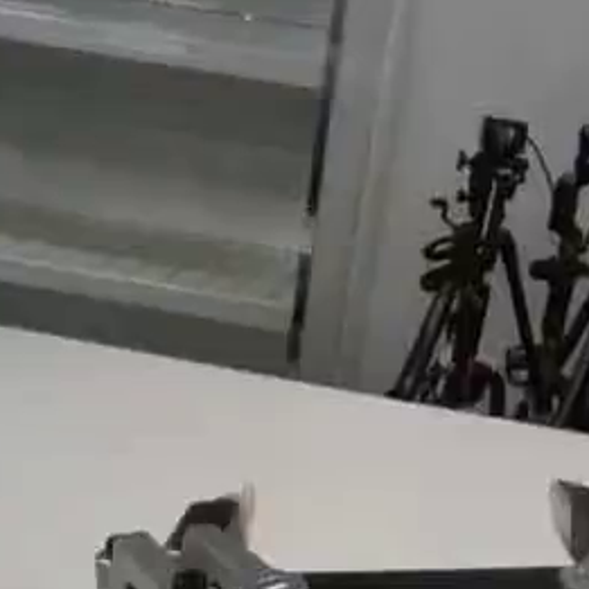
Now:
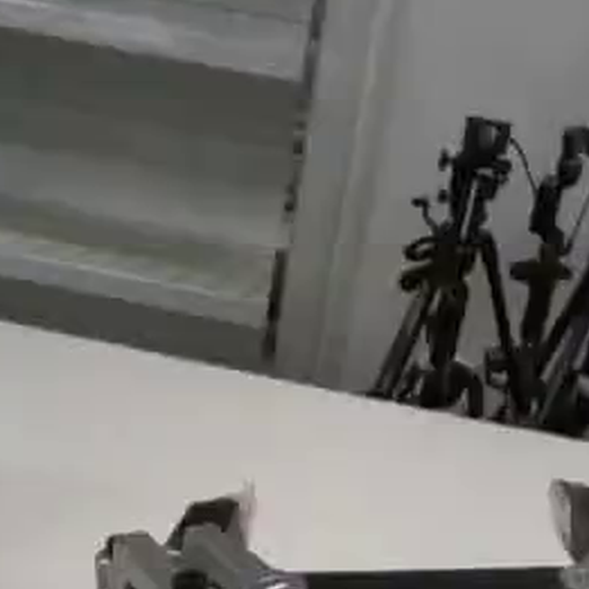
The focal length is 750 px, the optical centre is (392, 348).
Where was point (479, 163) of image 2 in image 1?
[497, 164]
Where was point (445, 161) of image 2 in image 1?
[463, 162]
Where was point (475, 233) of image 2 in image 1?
[494, 233]
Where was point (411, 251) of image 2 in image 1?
[430, 251]
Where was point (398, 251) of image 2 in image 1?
[417, 251]
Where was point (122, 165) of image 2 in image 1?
[143, 174]
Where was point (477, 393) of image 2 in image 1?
[499, 391]
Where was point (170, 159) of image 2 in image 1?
[189, 166]
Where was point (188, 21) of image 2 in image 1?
[204, 29]
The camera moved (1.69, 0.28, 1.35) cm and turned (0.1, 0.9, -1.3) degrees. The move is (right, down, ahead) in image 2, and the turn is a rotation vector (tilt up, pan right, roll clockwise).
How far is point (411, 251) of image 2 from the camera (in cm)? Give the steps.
In image 1: (430, 251)
Lens distortion: small
With the camera's turn undone = (430, 251) rotated by (-0.1, -0.9, 1.3) degrees = (420, 253)
Parallax in x = 420 − 411 = 9 px, too small to triangulate
Depth by eye ≈ 136.3 cm
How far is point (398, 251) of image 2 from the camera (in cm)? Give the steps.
In image 1: (417, 251)
Lens distortion: small
With the camera's turn undone = (417, 251) rotated by (-0.1, -0.9, 1.3) degrees = (407, 253)
Parallax in x = 407 − 398 = 9 px, too small to triangulate
Depth by eye ≈ 160.5 cm
